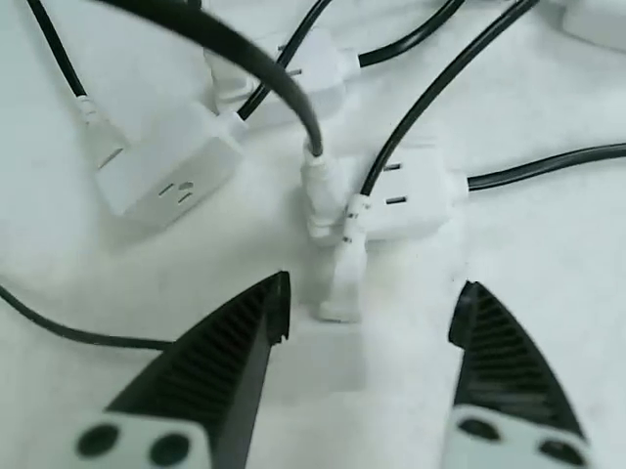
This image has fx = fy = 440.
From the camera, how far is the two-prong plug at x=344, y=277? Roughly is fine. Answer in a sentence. The z-distance from the camera to the two-prong plug at x=344, y=277 is 15 centimeters.
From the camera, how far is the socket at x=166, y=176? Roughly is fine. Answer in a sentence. Seen from the camera, the socket at x=166, y=176 lies at a depth of 15 centimeters.
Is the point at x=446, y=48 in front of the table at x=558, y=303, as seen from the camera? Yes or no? no
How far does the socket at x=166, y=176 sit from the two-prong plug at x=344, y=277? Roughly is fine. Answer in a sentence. As the crow flies, the two-prong plug at x=344, y=277 to the socket at x=166, y=176 is 7 centimeters.
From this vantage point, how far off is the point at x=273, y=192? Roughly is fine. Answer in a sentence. Seen from the camera, the point at x=273, y=192 lies at a depth of 18 centimeters.
